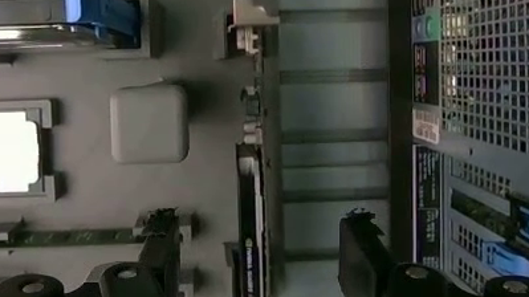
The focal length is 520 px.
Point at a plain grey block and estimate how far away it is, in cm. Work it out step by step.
Pixel: (147, 113)
Endpoints: (147, 86), (151, 164)
Size in the image = √((151 - 147)² + (164 - 86)²) = 78 px
Physical size ≈ 3.0 cm
Depth = focal length × physical size / size in the image = 520 × 3.0 / 78 = 20.0 cm
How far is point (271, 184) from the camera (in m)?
0.341
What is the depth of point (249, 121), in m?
0.270
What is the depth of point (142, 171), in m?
0.337
